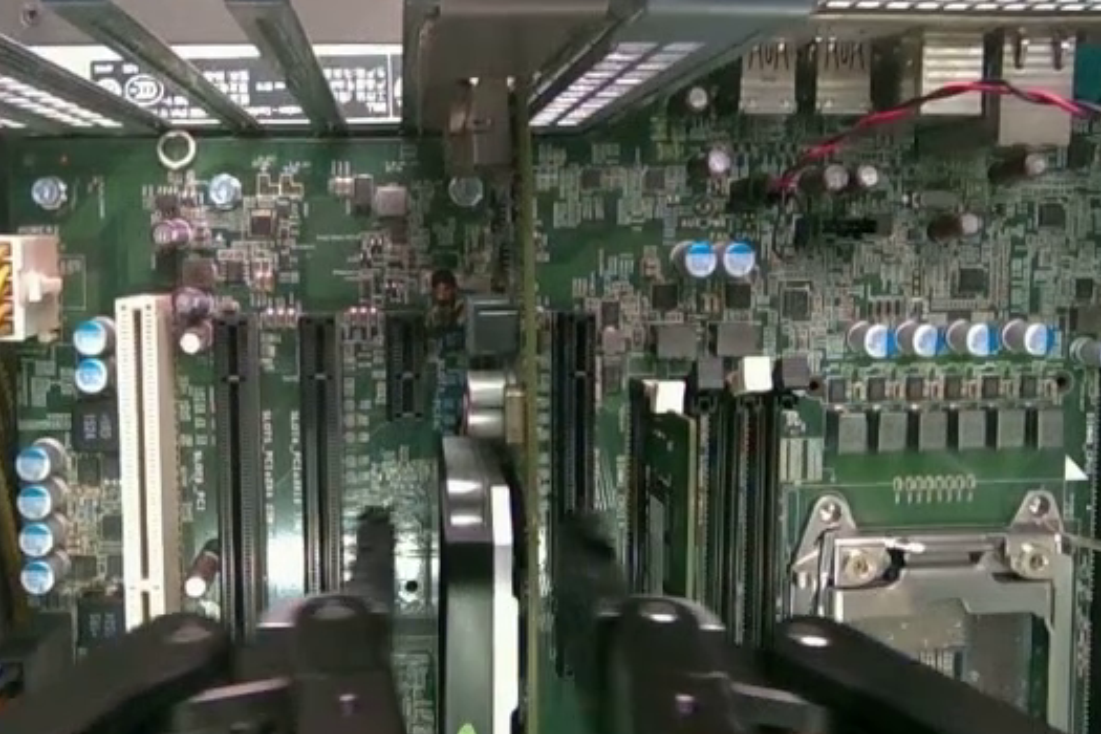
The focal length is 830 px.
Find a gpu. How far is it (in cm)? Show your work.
Position in the image: (493, 470)
Opposite edges: (441, 604), (519, 602)
Span in the image = √((519 − 441)² + (604 − 602)²) = 78 px
Real span ≈ 1.3 cm
Depth = focal length × real span ÷ span in the image = 830 × 1.3 ÷ 78 = 13.8 cm
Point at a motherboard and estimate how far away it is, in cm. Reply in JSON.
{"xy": [294, 321], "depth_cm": 20.2}
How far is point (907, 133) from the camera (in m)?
0.204
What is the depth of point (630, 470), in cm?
20.7
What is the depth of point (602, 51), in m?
0.112
